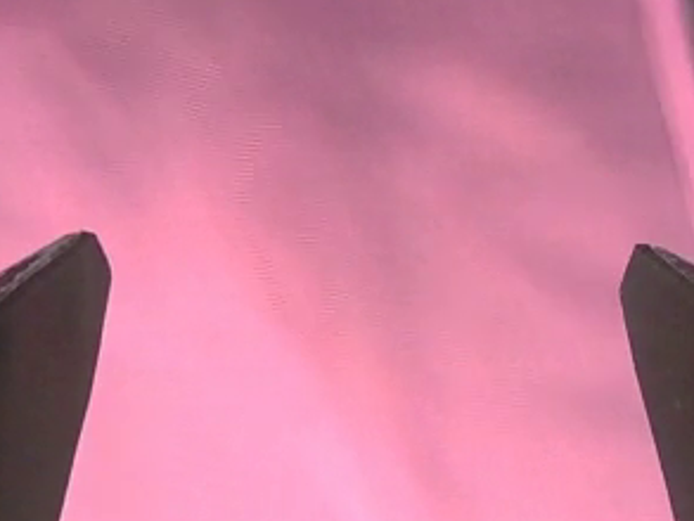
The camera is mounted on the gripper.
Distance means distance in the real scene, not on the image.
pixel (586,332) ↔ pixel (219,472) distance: 104 mm
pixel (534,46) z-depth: 184 mm
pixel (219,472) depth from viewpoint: 254 mm
